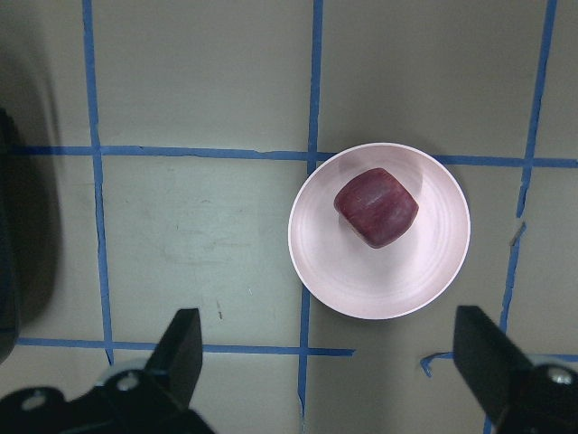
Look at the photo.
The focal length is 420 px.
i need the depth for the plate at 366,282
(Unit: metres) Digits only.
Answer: 0.493
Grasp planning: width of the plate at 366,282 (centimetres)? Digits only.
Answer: 19.6
